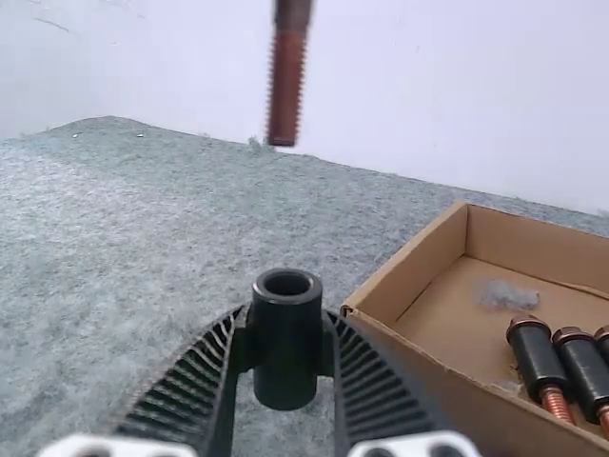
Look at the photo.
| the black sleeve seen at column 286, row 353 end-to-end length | 0.038m |
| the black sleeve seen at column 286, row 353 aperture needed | 0.019m |
